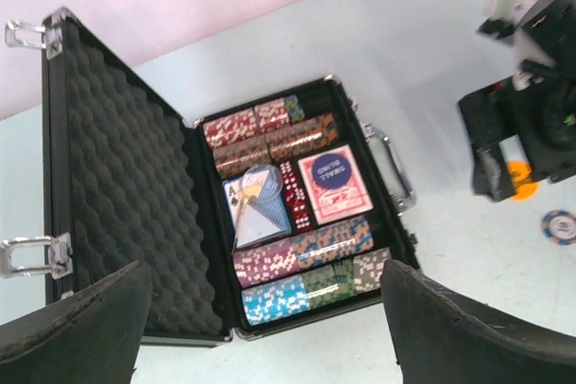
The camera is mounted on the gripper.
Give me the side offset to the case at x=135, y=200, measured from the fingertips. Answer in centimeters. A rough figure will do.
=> My estimate is 12 centimeters to the left.
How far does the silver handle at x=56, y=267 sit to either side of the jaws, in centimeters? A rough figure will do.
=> About 13 centimeters to the left.
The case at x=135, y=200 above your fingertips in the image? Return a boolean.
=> True.
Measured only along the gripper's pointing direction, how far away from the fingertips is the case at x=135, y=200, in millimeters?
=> Roughly 168 millimeters ahead of the tips.
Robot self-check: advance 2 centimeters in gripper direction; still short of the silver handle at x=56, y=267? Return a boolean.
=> true
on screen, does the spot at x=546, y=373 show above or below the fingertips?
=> The spot at x=546, y=373 appears below the fingertips in the picture.
